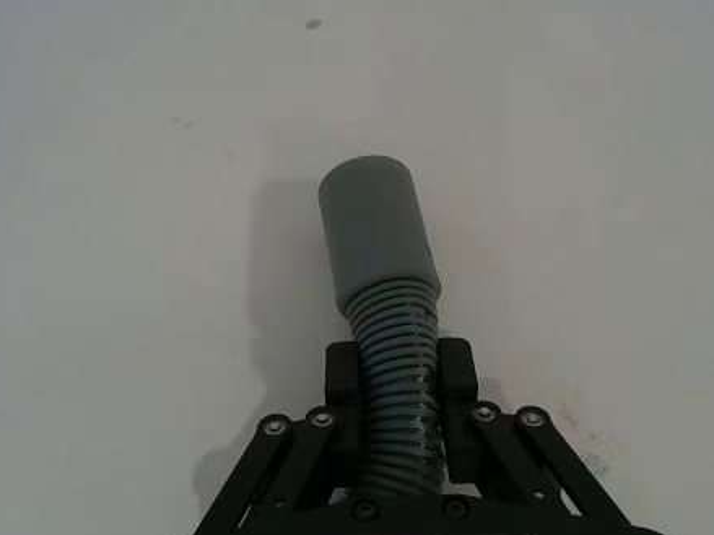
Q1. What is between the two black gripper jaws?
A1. The ribbed part of a grey hose is between the jaws.

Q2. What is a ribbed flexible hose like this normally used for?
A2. A hose like this is normally used to carry air or liquid, such as in a vacuum cleaner or a drain.

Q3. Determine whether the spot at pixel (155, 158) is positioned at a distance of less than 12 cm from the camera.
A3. no

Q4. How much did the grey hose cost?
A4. The photo doesn't show what the hose cost, so I can't tell.

